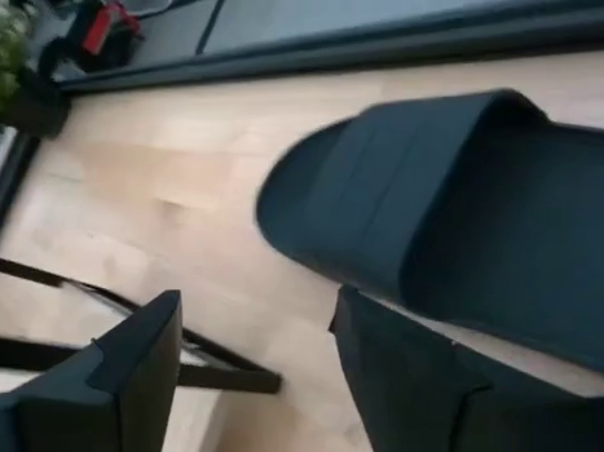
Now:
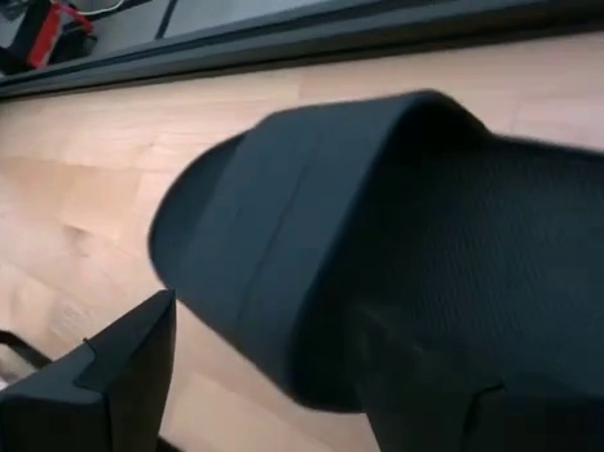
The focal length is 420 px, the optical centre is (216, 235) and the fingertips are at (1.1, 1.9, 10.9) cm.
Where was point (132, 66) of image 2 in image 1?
[222, 67]
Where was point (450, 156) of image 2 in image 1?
[521, 139]
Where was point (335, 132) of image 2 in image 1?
[433, 119]
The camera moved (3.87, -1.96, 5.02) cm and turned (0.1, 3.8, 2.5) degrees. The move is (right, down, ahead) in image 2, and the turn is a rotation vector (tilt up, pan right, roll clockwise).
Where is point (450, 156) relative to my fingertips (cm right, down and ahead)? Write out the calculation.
Same point in image 1: (521, 139)
Lens distortion: small, but the point shifts too little to triangulate reliably
Depth by eye: about 12.0 cm
Right of the camera = (x - centre x) * depth / focal length = (450 - 216) * 12.0 / 420 = 6.7 cm
Down from the camera = (y - centre y) * depth / focal length = (156 - 235) * 12.0 / 420 = -2.3 cm
From the fingertips = (right, down, depth) - fingertips = (6.7, -2.3, 12.0) - (1.1, 1.9, 10.9) = (5.6, -4.2, 1.1) cm
Between the fingers? no
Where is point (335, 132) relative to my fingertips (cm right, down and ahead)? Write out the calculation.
Same point in image 1: (433, 119)
Lens distortion: small
With the camera's turn undone = (433, 119) rotated by (-0.1, -3.8, -2.5) degrees = (394, 115)
Shift in x = 394 - 335 = 59 px
Pixels from centre = 394 - 216 = 178 px
Depth = (focal length * move right - pixels from centre * move ahead) / shift = (420 * 3.87 - 178 * 5.02) / 59 = (1625.4 - 893.56) / 59 = 731.84 / 59 = 12.4 cm
Right of the camera = (x - centre x) * depth / focal length = (335 - 216) * 12.4 / 420 = 3.5 cm
Down from the camera = (y - centre y) * depth / focal length = (132 - 235) * 12.4 / 420 = -3.0 cm
From the fingertips = (right, down, depth) - fingertips = (3.5, -3.0, 12.4) - (1.1, 1.9, 10.9) = (2.4, -4.9, 1.5) cm
Between the fingers? no
